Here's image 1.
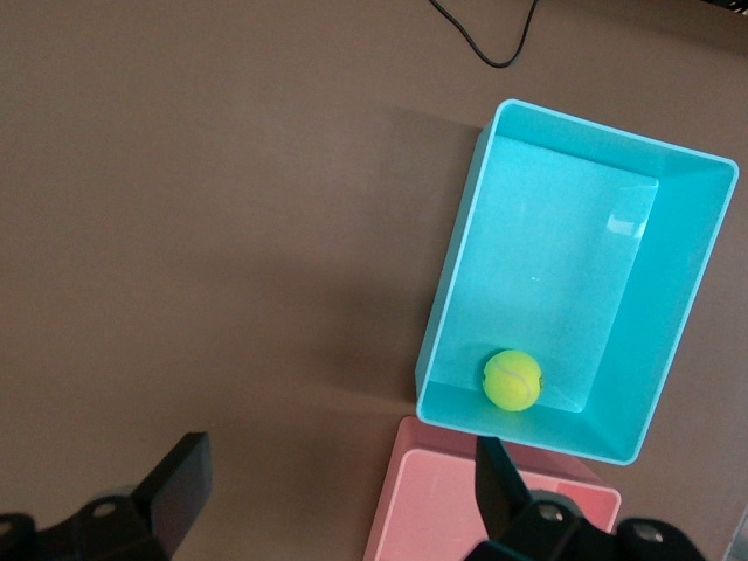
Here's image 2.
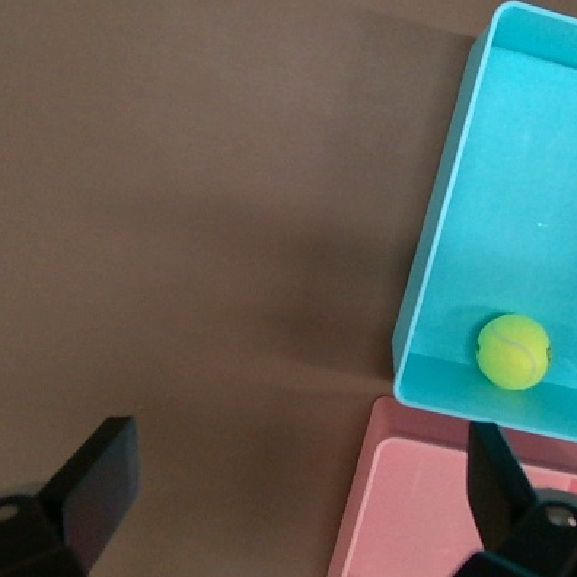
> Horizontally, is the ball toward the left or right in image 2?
Right.
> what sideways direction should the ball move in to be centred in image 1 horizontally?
Left.
